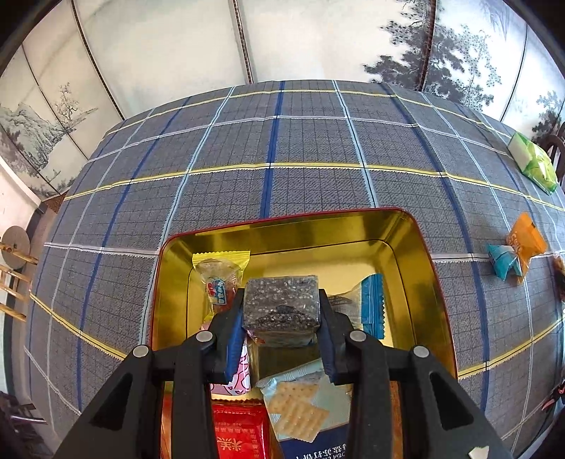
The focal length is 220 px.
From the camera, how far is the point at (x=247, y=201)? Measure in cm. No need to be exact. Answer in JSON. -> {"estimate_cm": 21}
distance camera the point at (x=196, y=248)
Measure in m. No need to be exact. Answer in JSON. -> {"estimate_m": 0.15}
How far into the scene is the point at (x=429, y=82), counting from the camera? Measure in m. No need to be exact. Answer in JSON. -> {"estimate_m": 0.39}
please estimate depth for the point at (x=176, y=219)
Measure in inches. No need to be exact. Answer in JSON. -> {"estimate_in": 8}
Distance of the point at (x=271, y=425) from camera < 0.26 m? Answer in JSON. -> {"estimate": true}
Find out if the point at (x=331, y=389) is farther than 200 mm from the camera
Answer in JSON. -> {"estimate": false}
